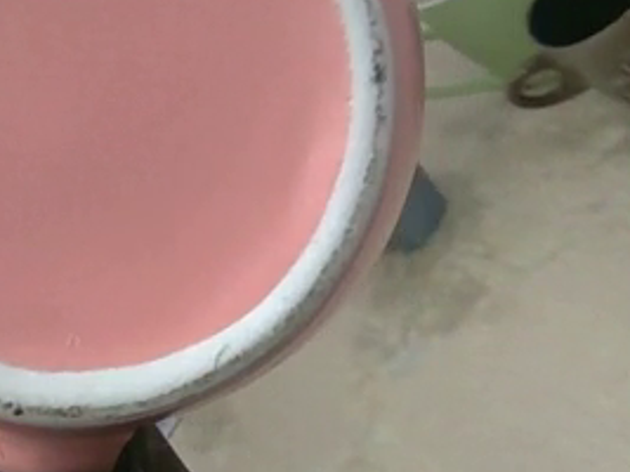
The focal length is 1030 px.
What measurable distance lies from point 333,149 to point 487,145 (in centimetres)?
59.9

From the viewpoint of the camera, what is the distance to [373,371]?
64.3 centimetres

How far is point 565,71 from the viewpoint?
564mm

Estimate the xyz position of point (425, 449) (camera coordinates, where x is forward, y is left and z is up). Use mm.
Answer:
(584, -57, -117)

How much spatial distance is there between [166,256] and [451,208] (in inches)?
23.16

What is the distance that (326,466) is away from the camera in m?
0.626

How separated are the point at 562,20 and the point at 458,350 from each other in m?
0.182

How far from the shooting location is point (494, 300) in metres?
0.607

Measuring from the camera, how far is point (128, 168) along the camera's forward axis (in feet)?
0.277

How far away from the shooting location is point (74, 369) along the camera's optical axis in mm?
85

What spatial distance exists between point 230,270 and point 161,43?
1.9 cm

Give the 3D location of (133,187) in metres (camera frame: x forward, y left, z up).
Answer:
(0.085, 0.015, 0.004)

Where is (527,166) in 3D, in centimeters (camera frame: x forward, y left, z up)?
(64.1, -11.7, 4.0)

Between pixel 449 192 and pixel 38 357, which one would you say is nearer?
pixel 38 357

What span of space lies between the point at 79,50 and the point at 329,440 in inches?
22.54

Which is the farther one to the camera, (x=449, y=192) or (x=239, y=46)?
(x=449, y=192)

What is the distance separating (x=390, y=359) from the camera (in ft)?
2.089

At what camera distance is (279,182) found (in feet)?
0.282

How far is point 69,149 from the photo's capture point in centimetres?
8.3
